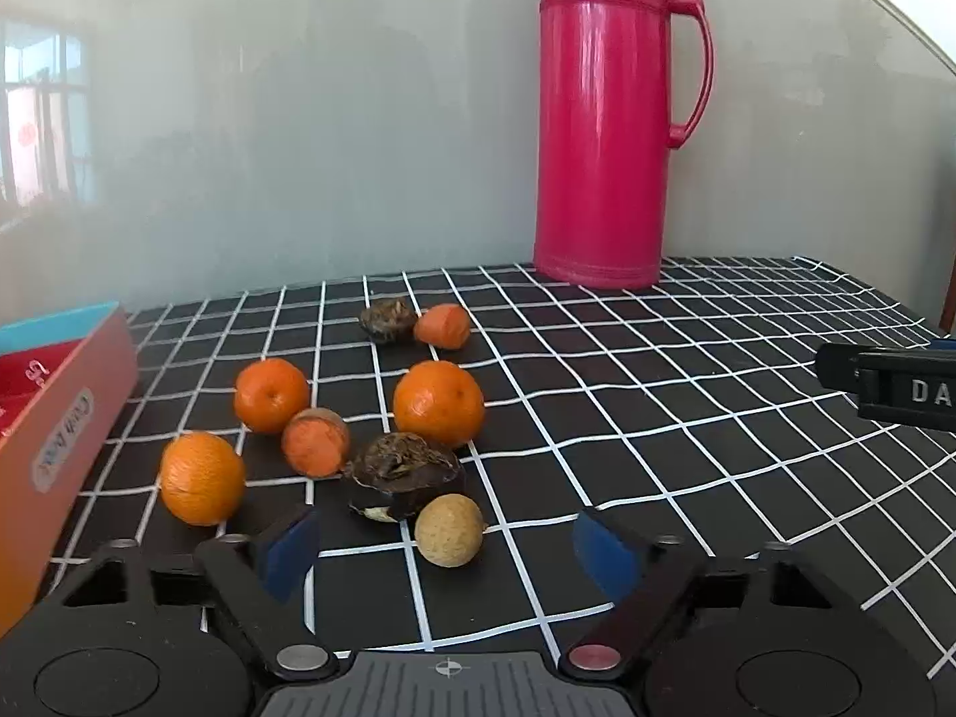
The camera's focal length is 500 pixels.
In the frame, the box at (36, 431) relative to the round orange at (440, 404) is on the left.
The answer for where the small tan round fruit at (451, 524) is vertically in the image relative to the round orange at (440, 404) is down.
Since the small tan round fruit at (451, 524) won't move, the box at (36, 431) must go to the right in the image to meet it.
